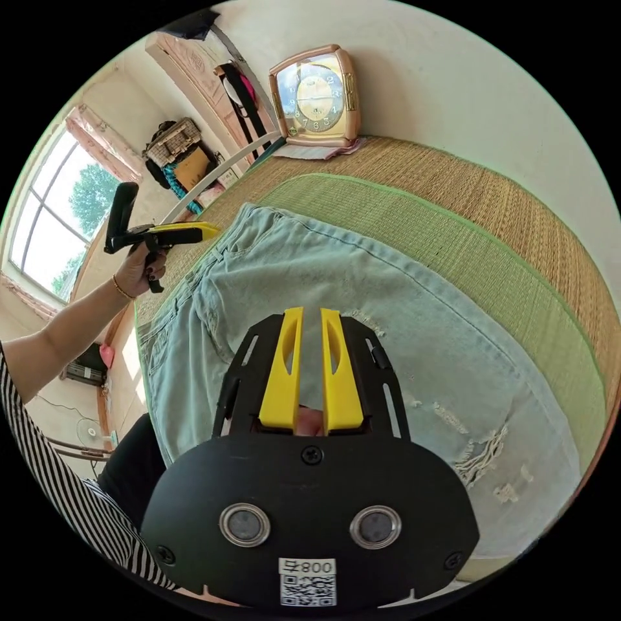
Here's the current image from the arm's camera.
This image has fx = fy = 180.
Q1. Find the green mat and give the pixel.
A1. [453, 233]

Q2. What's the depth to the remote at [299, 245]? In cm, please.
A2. Not in view.

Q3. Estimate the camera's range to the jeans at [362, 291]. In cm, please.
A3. 19.7 cm.

